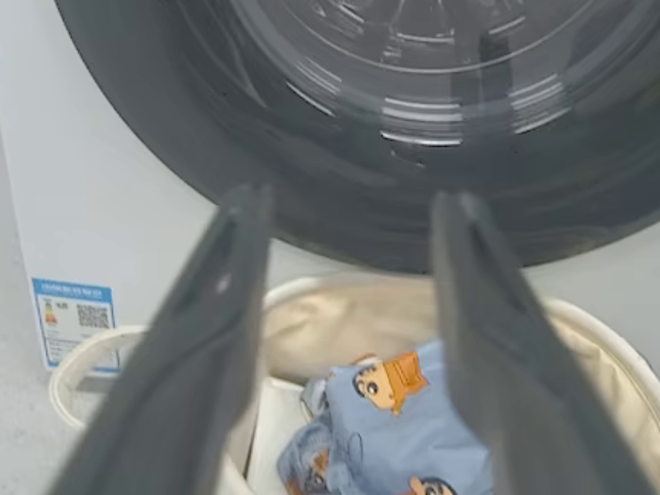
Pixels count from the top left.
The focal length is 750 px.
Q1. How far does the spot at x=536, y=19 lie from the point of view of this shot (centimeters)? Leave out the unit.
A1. 48.2

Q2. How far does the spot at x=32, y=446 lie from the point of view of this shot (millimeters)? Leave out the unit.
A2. 718

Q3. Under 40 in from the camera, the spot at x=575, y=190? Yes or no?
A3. Yes.

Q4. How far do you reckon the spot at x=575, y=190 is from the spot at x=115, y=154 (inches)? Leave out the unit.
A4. 13.0

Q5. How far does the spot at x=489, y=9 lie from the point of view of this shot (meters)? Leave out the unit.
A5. 0.486

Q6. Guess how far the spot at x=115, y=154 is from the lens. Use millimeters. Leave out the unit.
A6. 561

